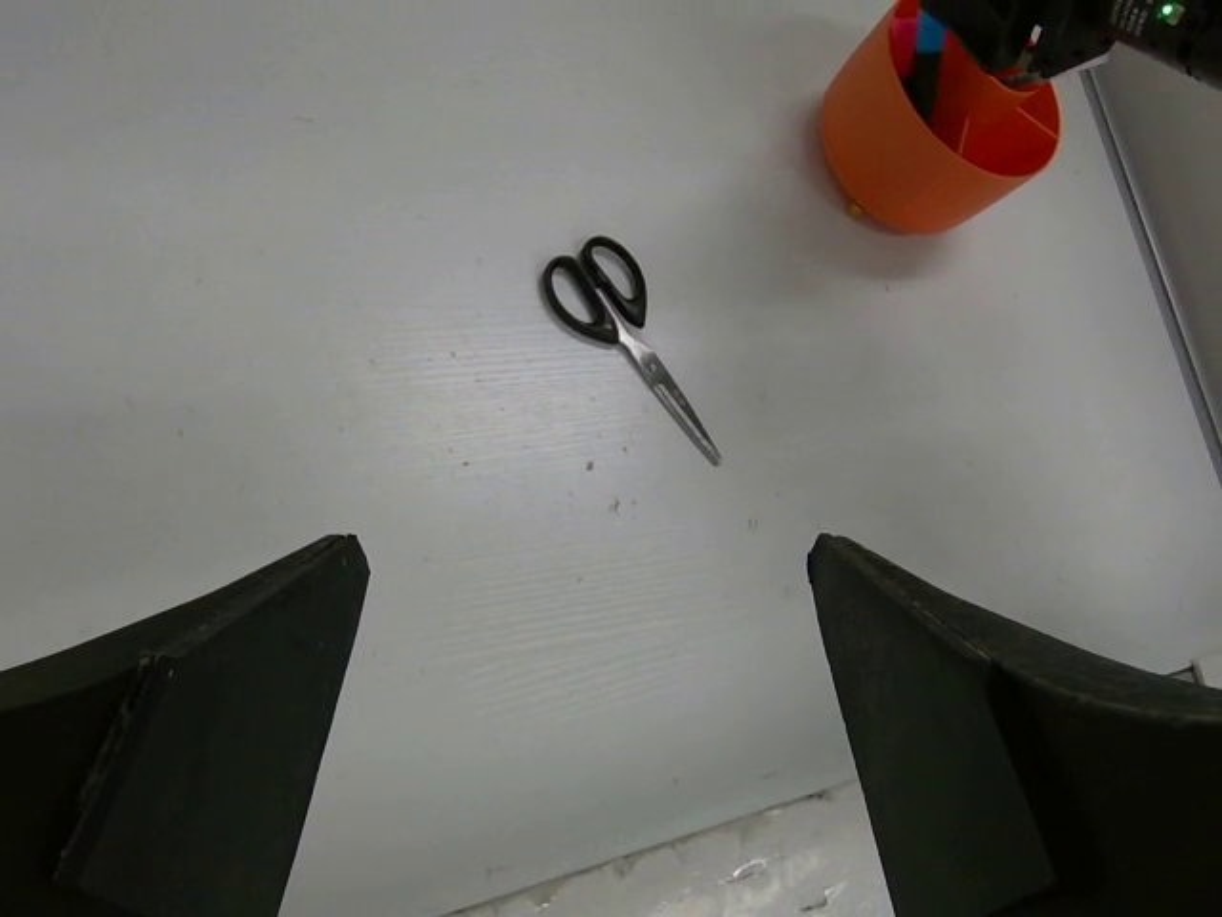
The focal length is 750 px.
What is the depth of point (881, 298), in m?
0.538
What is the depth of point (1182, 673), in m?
0.563
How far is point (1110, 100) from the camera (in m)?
0.745
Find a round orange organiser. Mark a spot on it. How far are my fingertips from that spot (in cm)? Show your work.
Where the fingertips would meet: at (587, 551), depth ≈ 14.9 cm
Round orange organiser: at (923, 176), depth ≈ 49.5 cm
Forward = object depth - fingertip depth = 49.5 - 14.9 = 34.6 cm
Right of the fingertips ≈ 21.0 cm
Down from the fingertips ≈ -21.1 cm
Straight-line distance = sqrt(forward^2 + right^2 + down^2) = sqrt(34.6^2 + 21.0^2 + (-21.1)^2) = 45.6 cm
